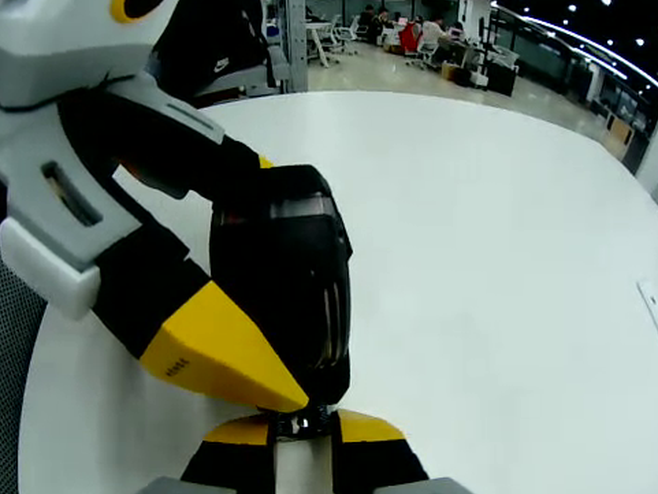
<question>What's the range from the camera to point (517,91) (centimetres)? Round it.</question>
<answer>381 centimetres</answer>
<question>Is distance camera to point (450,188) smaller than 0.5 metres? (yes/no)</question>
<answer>Yes</answer>
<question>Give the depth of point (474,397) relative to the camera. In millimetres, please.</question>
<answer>124 millimetres</answer>
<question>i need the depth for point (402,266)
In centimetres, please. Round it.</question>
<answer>18 centimetres</answer>
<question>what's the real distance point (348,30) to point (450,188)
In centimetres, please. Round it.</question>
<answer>564 centimetres</answer>
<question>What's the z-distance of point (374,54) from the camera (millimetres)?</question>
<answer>4382 millimetres</answer>
